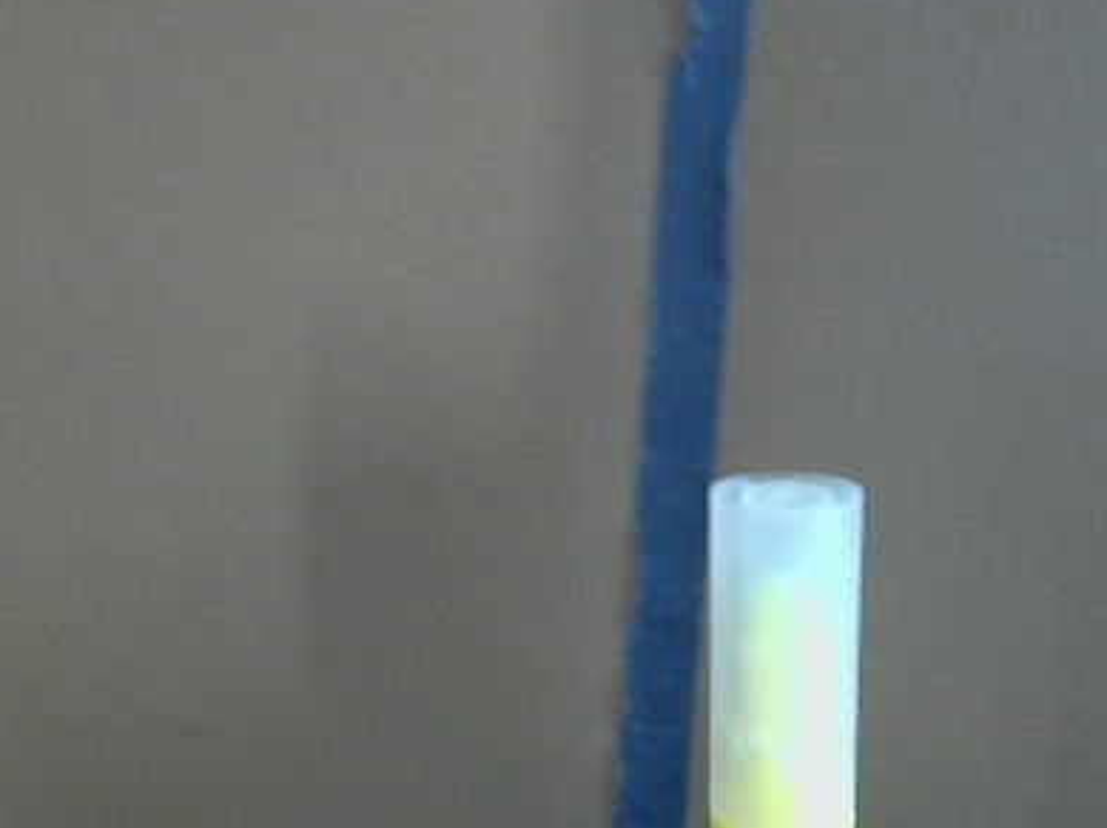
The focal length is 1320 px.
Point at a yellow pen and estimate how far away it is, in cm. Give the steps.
Location: (786, 536)
Endpoints: (712, 765), (855, 765)
Apparent size = 855 - 712 = 143 px
Physical size: about 1.5 cm
Distance from the camera = focal length * physical size / apparent size = 1320 * 1.5 / 143 = 13.8 cm
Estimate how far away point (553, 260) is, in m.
0.170
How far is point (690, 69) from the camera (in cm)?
16.7
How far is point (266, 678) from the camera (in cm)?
17.7
